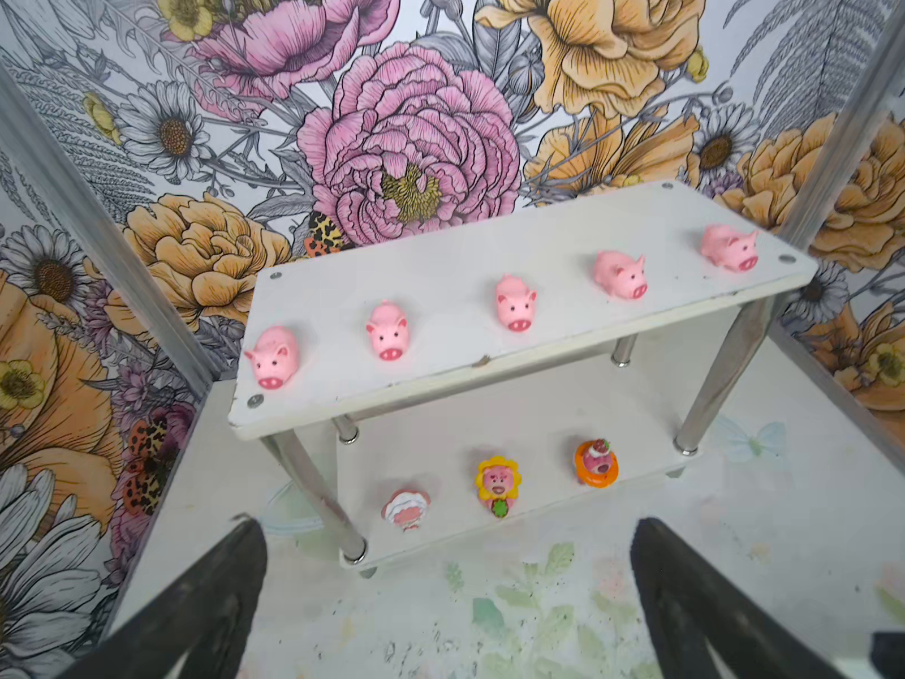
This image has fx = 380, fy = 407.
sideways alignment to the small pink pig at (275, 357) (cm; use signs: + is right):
-12.7
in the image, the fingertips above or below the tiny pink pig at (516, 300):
below
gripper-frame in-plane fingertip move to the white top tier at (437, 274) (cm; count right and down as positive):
(-1.0, +3.8)
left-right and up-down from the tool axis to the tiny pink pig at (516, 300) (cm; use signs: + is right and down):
(+5.4, +2.9)
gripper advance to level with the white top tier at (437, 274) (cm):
29.7
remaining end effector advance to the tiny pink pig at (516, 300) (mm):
213
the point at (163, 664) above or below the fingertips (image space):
below
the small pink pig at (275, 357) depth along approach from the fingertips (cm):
18.1
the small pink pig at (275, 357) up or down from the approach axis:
down
